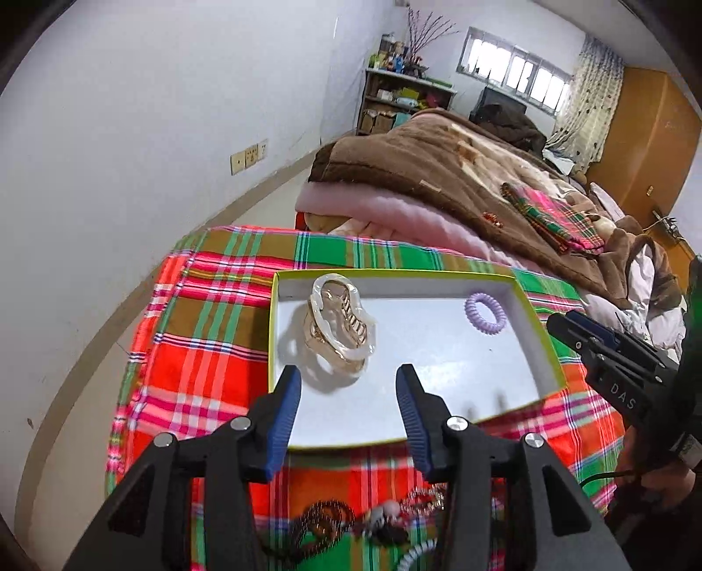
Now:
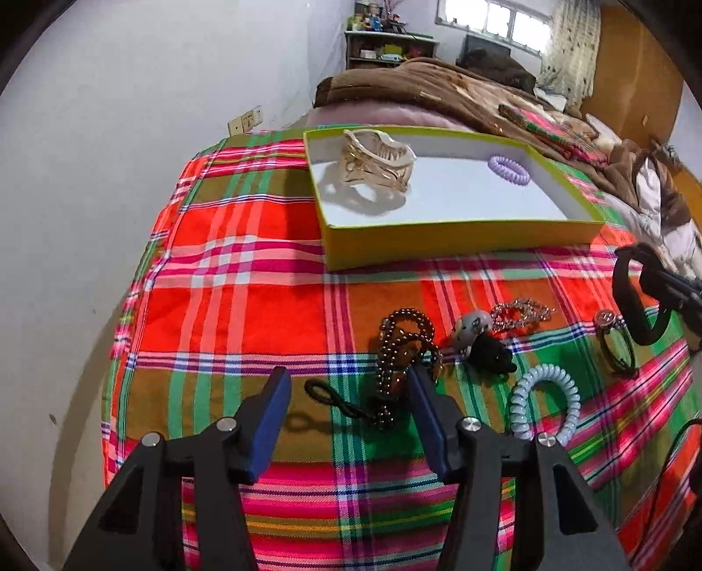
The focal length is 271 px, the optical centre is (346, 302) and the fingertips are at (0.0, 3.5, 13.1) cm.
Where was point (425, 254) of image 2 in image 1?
[361, 445]
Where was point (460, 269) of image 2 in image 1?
[389, 458]
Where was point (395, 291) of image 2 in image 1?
[327, 479]
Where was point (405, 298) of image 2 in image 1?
[333, 486]
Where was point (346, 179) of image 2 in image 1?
[308, 343]
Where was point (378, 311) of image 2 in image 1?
[310, 497]
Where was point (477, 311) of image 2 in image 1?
[389, 501]
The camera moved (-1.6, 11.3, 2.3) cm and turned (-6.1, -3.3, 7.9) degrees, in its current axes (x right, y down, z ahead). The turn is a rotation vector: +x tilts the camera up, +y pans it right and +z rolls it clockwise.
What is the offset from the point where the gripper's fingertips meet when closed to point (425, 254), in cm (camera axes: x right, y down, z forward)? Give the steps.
Same point in image 1: (361, 445)
Lens distortion: too large to triangulate
Estimated depth: about 16.4 cm
Right of the camera: about 5.0 cm
Down from the camera: about -3.0 cm
From the fingertips = (right, down, depth) - fingertips = (5.0, -3.0, 16.4) - (0.0, 3.5, 13.1) = (5.0, -6.5, 3.3) cm
Is that point where the fingertips would close? no
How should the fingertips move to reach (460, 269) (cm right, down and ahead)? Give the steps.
Same point in image 1: (389, 458)
Lens distortion: too large to triangulate
Estimated depth: about 16.5 cm
Right of the camera: about 7.4 cm
Down from the camera: about -2.1 cm
From the fingertips = (right, down, depth) - fingertips = (7.4, -2.1, 16.5) - (0.0, 3.5, 13.1) = (7.4, -5.6, 3.4) cm
Is that point where the fingertips would close? no
